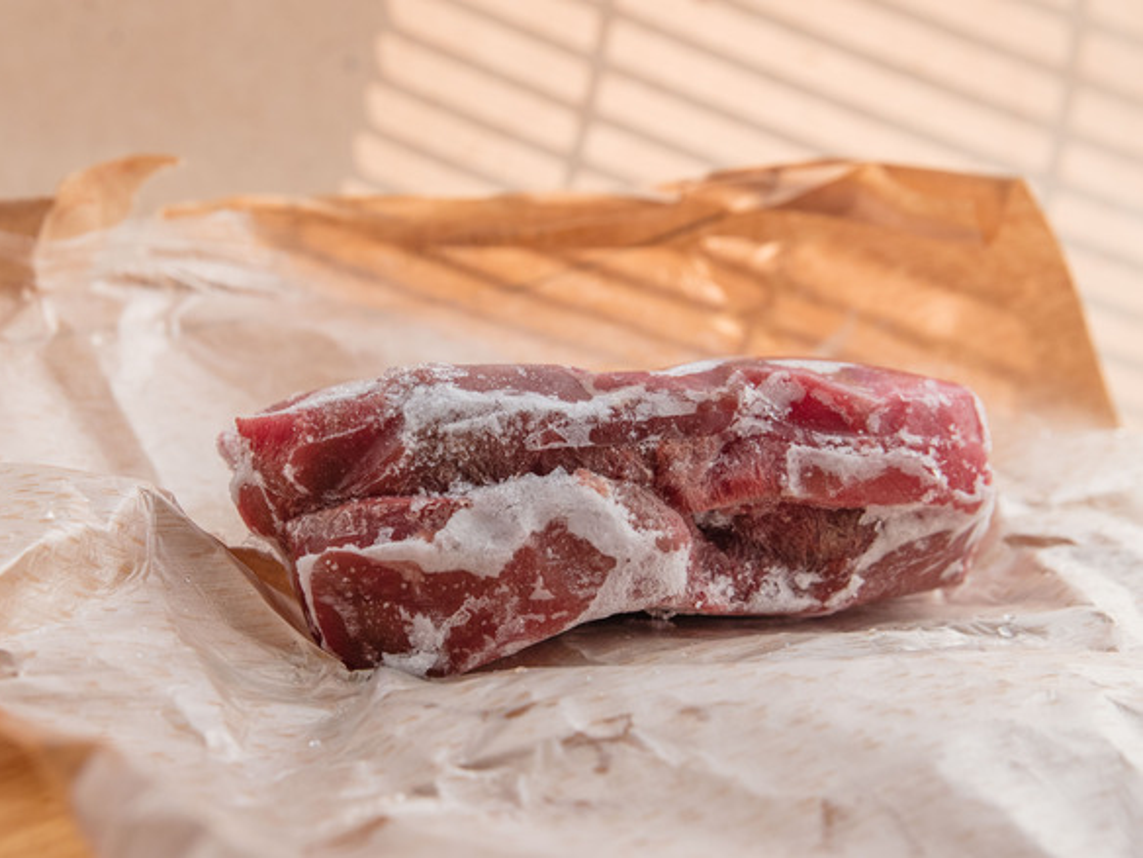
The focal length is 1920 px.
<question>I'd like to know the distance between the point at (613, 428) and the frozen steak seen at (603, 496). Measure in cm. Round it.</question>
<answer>2 cm</answer>
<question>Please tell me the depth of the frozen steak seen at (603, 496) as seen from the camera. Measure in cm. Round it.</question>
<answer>43 cm</answer>
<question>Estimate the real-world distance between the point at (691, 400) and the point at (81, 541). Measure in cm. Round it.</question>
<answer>14 cm</answer>
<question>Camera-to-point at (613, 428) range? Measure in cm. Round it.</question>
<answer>44 cm</answer>
